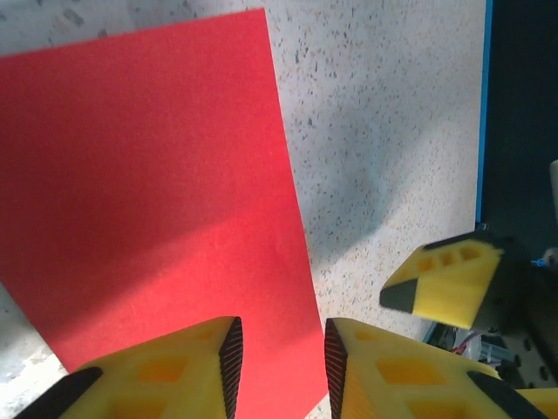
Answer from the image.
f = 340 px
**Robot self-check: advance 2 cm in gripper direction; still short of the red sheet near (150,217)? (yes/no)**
Yes

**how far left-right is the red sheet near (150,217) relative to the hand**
4.4 cm left

